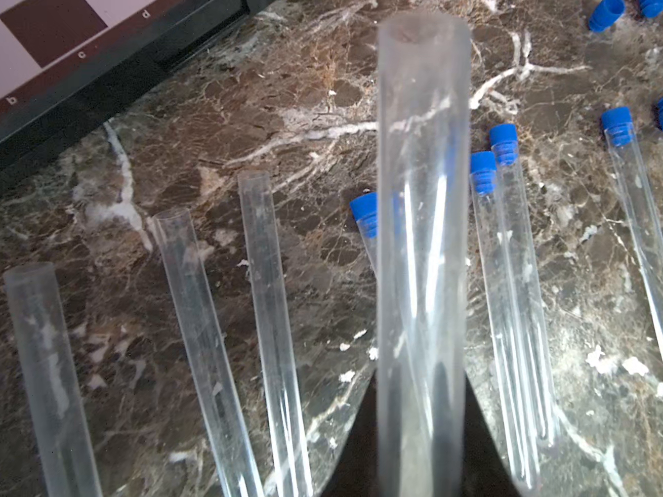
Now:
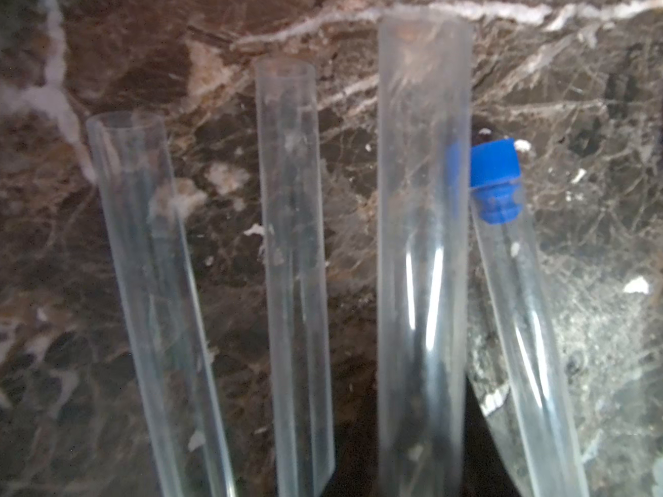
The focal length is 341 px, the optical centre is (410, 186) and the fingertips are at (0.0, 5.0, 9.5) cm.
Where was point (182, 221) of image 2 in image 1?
[202, 263]
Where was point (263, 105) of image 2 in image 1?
[243, 194]
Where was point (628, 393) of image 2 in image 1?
[467, 324]
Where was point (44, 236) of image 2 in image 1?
[124, 284]
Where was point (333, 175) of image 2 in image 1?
[284, 226]
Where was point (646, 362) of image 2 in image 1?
[475, 304]
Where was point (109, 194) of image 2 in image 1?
[162, 255]
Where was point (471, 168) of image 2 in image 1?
[355, 210]
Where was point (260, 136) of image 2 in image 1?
[242, 211]
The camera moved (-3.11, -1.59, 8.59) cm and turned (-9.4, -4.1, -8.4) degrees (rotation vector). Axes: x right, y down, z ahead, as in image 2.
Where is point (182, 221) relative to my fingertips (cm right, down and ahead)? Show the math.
Same point in image 1: (202, 263)
Lens distortion: small
Without the rotation = (202, 263) rotated by (9.4, 4.1, 8.4) degrees = (233, 177)
Disparity in x = 233 - 182 = 51 px
Pixels from centre = 233 - 410 = -177 px
Depth = (focal length · move right - pixels from centre · move ahead) / disparity = (341 · (-3.11) - (-177) · 8.59) / 51 = (-1060.51 - (-1520.43)) / 51 = 459.92 / 51 = 9.0 cm
Right of the camera = (x - centre x) · depth / focal length = (182 - 410) · 9.0 / 341 = -6.0 cm
Down from the camera = (y - centre y) · depth / focal length = (221 - 186) · 9.0 / 341 = 0.9 cm
From the fingertips = (right, down, depth) - fingertips = (-6.0, 0.9, 9.0) - (0.0, 5.0, 9.5) = (-6.0, -4.1, -0.5) cm
Between the fingers? no
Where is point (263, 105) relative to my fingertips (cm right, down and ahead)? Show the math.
Same point in image 1: (243, 194)
Lens distortion: small
Without the rotation = (243, 194) rotated by (9.4, 4.1, 8.4) degrees = (275, 116)
Disparity in x = 275 - 263 = 12 px
Pixels from centre = 275 - 410 = -135 px
Depth = (focal length · move right - pixels from centre · move ahead) / disparity = (341 · (-3.11) - (-135) · 8.59) / 12 = (-1060.51 - (-1159.65)) / 12 = 99.14 / 12 = 8.3 cm
Right of the camera = (x - centre x) · depth / focal length = (263 - 410) · 8.3 / 341 = -3.6 cm
Down from the camera = (y - centre y) · depth / focal length = (105 - 186) · 8.3 / 341 = -2.0 cm
From the fingertips = (right, down, depth) - fingertips = (-3.6, -2.0, 8.3) - (0.0, 5.0, 9.5) = (-3.6, -7.0, -1.2) cm
Between the fingers? no
